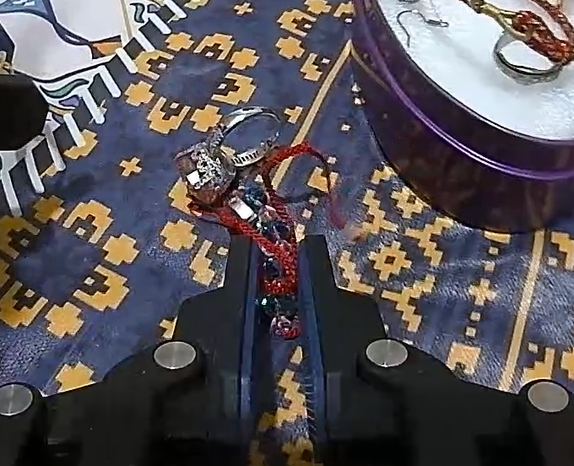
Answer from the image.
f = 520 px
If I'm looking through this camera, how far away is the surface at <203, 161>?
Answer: Roughly 13.9 cm
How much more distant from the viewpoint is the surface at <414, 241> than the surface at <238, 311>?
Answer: Roughly 3.3 cm
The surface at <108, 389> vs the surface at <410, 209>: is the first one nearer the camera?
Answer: Yes
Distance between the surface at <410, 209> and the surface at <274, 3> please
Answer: Roughly 9.2 cm
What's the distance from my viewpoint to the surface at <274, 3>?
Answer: Roughly 17.1 cm
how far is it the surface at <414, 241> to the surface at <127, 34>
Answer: Roughly 11.8 cm
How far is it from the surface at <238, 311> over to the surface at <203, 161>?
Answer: Roughly 5.7 cm
